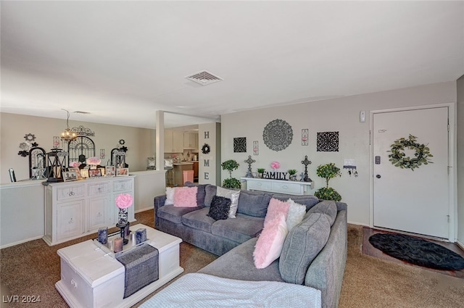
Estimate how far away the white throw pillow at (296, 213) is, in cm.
212.9
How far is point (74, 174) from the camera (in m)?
3.449
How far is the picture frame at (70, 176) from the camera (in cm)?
327.3
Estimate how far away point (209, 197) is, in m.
3.291
